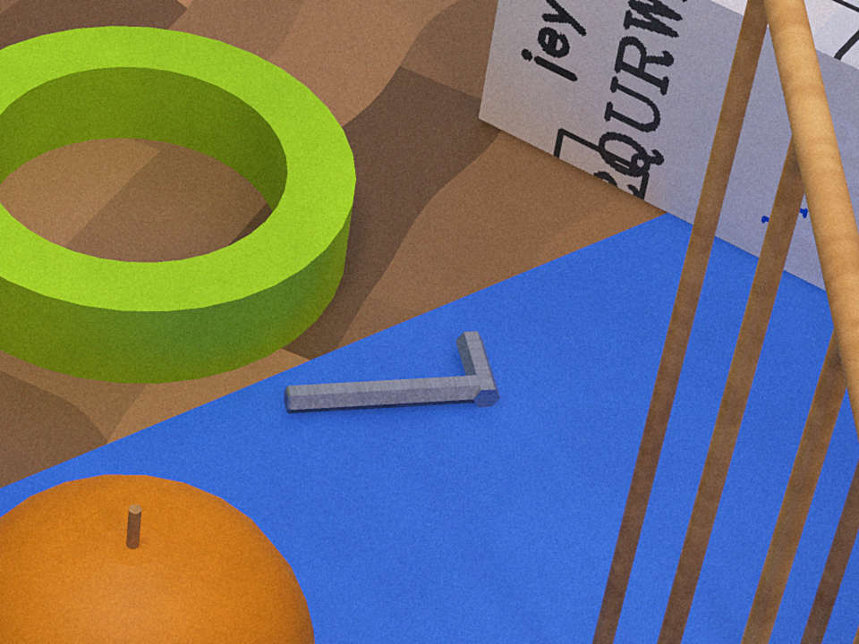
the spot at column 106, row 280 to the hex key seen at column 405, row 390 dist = 7.7 cm
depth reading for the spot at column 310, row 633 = 57.8 cm
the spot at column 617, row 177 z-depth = 76.8 cm
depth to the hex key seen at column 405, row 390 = 69.6 cm
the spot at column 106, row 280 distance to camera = 68.6 cm
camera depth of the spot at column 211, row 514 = 57.4 cm
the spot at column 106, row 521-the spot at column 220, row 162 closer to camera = The spot at column 106, row 521
